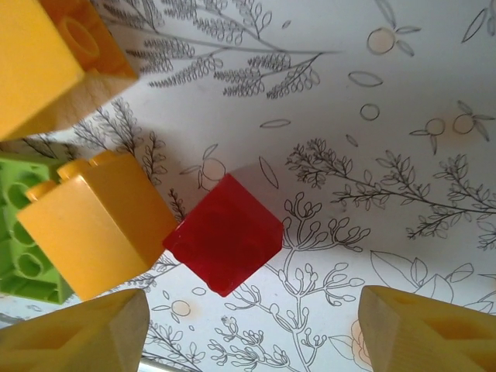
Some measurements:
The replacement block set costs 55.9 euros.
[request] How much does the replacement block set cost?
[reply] 55.9 euros
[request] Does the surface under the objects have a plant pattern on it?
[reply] Yes, it is covered with line drawings of plants.
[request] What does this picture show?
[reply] Several colourful toy blocks lie on a white surface printed with leaves and branches, with two gripper fingers at the bottom edge.
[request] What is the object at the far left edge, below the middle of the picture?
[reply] It is a green toy building block with studs.
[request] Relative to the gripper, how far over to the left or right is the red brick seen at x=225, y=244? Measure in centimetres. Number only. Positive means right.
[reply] -0.9
